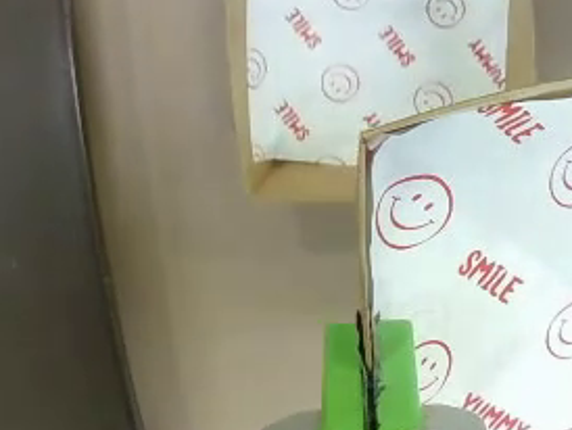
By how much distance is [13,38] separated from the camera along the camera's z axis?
1.178ft

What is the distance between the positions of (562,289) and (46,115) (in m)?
0.282

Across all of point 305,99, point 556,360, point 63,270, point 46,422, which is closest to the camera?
point 556,360

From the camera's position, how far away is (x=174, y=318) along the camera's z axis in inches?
15.60

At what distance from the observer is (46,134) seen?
1.217 ft

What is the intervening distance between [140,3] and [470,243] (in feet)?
0.815

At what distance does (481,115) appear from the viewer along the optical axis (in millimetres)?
147

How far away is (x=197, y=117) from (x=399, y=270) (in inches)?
8.94

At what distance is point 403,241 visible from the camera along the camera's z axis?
0.152 metres

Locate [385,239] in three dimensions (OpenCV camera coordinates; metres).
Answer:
(0.020, 0.005, 0.151)

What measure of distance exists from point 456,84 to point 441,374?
0.670 feet

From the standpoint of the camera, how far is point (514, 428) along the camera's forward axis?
0.177 metres

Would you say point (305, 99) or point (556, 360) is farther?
point (305, 99)

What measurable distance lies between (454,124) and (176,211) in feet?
0.815

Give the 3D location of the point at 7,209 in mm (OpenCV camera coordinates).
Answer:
(-149, 0, 385)

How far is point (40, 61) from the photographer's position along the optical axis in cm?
36.1

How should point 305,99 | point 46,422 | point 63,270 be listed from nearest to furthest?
point 305,99 < point 63,270 < point 46,422

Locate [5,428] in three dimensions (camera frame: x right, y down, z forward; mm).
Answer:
(-172, 131, 428)

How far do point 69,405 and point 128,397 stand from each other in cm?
3.9

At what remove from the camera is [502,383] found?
0.560 ft

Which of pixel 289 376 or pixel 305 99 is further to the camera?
pixel 289 376

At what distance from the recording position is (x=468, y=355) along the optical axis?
16.7 cm
